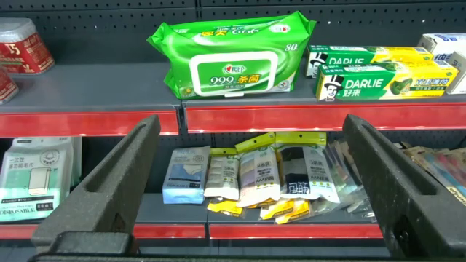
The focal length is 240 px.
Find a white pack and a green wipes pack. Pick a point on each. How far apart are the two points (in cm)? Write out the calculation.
White pack: at (222, 175), depth ≈ 71.5 cm
Green wipes pack: at (235, 57), depth ≈ 29.3 cm
Offset across the image ≈ 22.7 cm
Depth offset = 71.5 - 29.3 = 42.2 cm
Distance = √(offset across the image² + depth offset²) = √(22.7² + 42.2²) = 47.9 cm
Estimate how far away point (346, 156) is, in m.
0.745
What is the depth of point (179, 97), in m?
0.365
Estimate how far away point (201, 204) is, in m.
0.698
